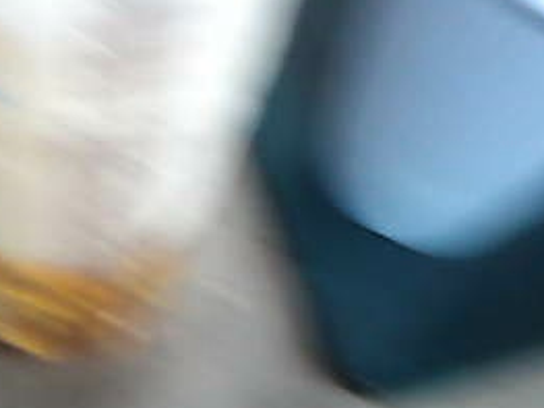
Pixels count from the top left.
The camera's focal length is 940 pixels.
Measured from the camera, the point at (367, 81) is 251 mm away.
In camera coordinates, the point at (203, 83) has a depth of 160 mm.
In this image, the depth of the point at (162, 40) is roughly 139 mm.
The camera sees the point at (195, 137) at a depth of 177 mm.
In camera coordinates, the point at (406, 346) has a depth of 261 mm.
Of the point at (83, 63) and the point at (365, 220), the one nearer the lens is the point at (83, 63).
